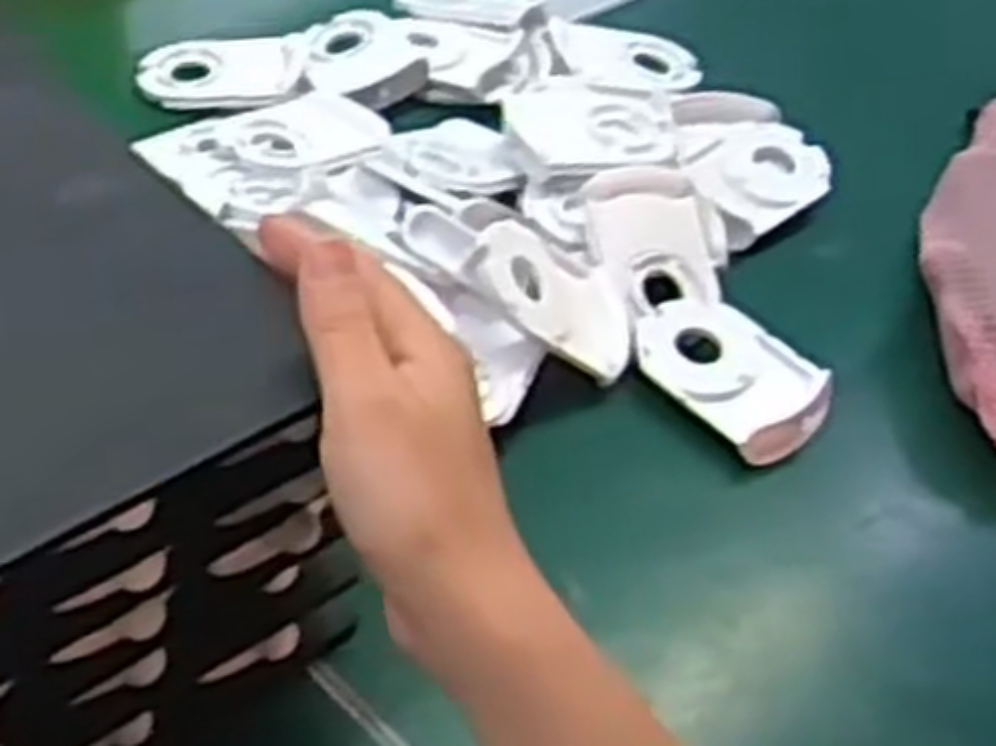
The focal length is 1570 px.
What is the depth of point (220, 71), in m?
0.805
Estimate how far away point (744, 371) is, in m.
0.677
